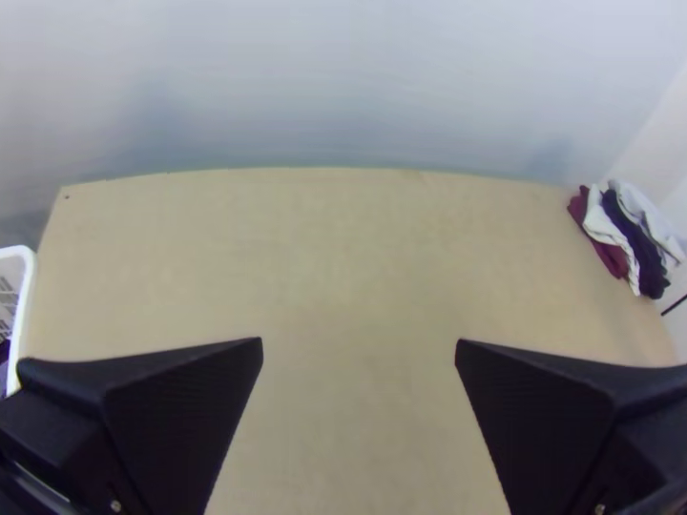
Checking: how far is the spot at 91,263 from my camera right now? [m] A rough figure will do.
0.32 meters
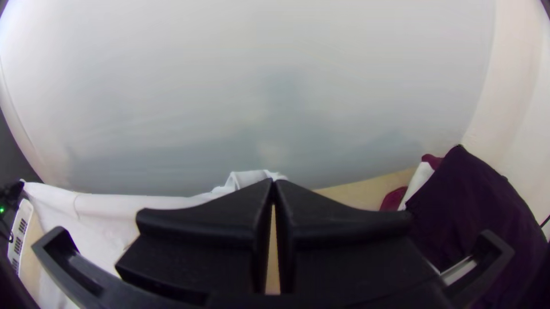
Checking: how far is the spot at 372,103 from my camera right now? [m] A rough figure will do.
0.35 meters
